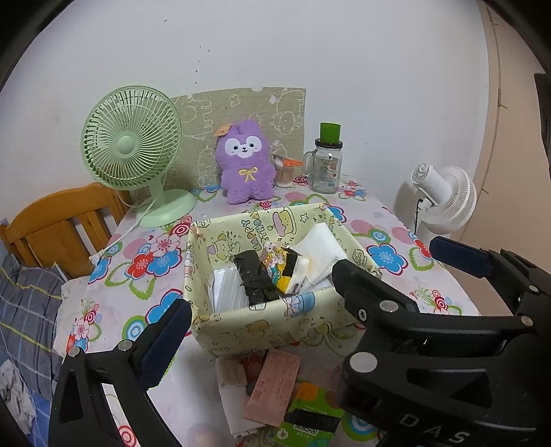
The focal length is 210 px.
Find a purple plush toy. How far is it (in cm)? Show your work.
Location: (241, 152)
Edge pixels: (220, 167), (268, 157)
Apparent size = √((268 - 220)² + (167 - 157)²) = 49 px
Physical size ≈ 12.1 cm
Distance from the camera = focal length × physical size / apparent size = 210 × 12.1 / 49 = 51.9 cm
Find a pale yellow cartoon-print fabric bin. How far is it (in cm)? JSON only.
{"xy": [282, 322], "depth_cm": 18.1}
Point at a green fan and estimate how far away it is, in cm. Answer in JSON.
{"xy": [133, 131], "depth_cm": 27.4}
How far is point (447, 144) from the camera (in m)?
0.682
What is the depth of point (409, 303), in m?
0.064
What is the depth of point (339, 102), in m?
0.529
